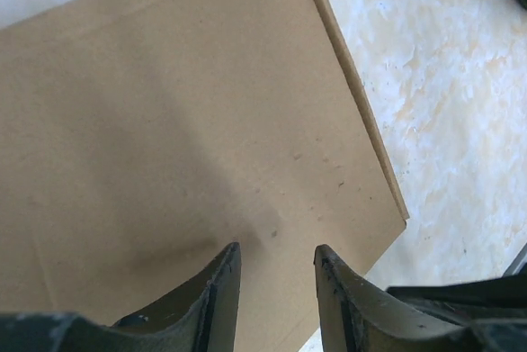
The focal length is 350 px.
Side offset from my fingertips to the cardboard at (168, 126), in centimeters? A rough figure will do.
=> Estimate: 5 cm to the left.
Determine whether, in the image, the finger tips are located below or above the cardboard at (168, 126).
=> In the image, the finger tips are below the cardboard at (168, 126).
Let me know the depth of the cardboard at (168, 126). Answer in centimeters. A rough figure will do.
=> It's roughly 14 cm from the lens.
